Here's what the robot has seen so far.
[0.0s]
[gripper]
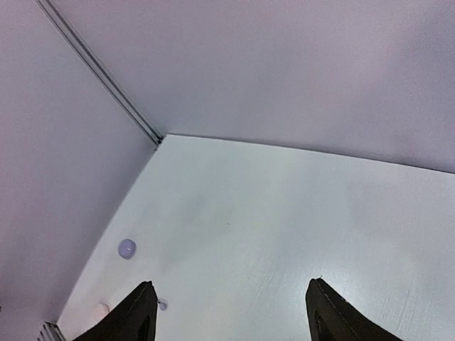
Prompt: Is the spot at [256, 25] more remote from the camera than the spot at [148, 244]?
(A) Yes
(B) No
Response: (B) No

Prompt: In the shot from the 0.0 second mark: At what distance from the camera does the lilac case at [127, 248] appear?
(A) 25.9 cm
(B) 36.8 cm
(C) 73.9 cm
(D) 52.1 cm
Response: (D) 52.1 cm

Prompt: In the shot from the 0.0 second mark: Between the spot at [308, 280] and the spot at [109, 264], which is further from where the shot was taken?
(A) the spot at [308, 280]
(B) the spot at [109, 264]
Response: (B) the spot at [109, 264]

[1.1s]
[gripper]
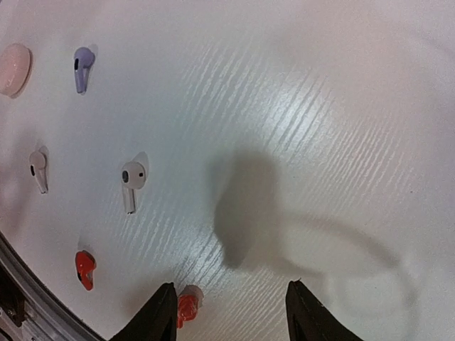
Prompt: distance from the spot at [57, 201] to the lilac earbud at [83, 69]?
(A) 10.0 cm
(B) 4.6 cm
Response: (A) 10.0 cm

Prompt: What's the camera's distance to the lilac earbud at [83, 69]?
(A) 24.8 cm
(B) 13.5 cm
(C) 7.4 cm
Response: (B) 13.5 cm

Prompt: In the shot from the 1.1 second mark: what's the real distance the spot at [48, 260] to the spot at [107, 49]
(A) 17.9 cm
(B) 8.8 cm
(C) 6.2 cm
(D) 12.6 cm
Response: (A) 17.9 cm

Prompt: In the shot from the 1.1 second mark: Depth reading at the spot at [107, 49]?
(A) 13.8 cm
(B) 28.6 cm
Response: (A) 13.8 cm

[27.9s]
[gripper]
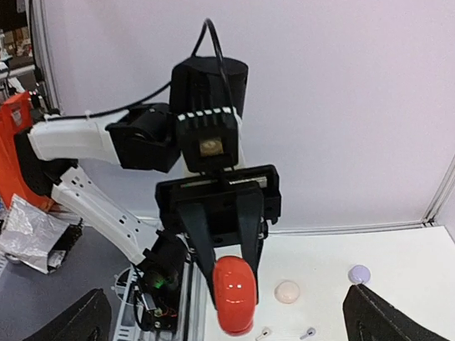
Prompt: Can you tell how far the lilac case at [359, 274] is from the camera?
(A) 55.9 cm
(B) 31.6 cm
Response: (A) 55.9 cm

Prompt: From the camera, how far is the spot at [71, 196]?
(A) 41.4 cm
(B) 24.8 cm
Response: (A) 41.4 cm

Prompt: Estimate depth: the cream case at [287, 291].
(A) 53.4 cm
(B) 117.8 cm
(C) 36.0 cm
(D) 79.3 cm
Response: (A) 53.4 cm

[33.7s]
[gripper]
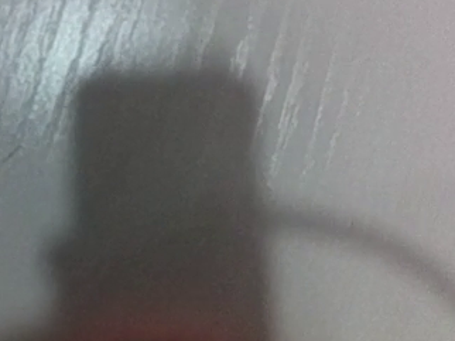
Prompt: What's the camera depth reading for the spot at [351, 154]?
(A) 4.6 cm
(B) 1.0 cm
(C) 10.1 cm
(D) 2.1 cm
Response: (C) 10.1 cm

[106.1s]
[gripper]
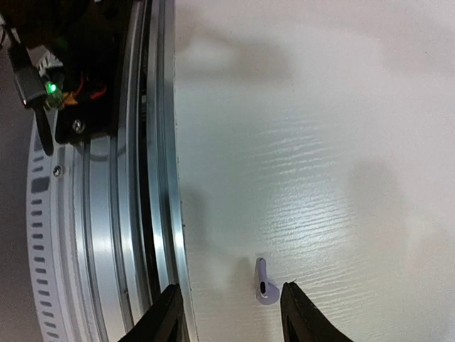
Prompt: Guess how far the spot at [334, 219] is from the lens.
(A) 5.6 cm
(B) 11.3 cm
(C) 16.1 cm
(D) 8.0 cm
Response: (C) 16.1 cm

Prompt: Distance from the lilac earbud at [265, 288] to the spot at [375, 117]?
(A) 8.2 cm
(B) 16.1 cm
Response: (B) 16.1 cm

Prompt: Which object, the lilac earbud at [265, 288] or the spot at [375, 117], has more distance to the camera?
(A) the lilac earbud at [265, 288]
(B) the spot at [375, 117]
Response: (B) the spot at [375, 117]

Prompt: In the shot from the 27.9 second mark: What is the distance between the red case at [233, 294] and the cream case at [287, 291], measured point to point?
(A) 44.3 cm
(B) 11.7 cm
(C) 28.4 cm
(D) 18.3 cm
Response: (A) 44.3 cm

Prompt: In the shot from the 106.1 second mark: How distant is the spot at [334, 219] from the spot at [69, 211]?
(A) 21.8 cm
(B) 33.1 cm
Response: (A) 21.8 cm

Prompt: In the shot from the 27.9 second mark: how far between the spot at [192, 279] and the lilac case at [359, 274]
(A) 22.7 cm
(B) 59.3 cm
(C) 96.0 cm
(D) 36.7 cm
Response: (D) 36.7 cm

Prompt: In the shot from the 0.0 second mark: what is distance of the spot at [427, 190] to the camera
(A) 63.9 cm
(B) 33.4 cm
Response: (B) 33.4 cm

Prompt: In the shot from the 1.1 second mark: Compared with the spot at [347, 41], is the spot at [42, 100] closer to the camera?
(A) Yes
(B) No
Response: (B) No

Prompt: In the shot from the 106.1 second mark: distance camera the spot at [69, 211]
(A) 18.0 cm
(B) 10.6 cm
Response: (A) 18.0 cm

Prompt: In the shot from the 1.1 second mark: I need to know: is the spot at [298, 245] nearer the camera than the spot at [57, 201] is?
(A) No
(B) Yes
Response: (B) Yes

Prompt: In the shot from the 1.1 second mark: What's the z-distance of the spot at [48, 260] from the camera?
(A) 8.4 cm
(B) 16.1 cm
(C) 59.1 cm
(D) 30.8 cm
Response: (B) 16.1 cm

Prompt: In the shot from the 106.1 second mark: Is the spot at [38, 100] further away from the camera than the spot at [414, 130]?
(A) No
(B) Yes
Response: (A) No

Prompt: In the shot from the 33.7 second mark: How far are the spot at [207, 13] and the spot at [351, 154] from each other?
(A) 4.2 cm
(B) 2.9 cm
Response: (A) 4.2 cm

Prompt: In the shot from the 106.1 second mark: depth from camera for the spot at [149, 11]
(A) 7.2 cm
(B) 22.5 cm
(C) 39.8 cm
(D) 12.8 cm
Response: (B) 22.5 cm

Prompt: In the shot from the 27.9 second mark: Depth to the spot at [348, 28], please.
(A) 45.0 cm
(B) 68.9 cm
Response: (A) 45.0 cm

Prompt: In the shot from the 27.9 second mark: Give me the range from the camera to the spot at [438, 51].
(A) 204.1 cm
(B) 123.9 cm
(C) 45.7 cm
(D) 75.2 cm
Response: (C) 45.7 cm

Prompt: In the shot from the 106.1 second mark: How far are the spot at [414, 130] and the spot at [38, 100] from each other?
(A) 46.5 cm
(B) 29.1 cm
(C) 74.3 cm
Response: (B) 29.1 cm

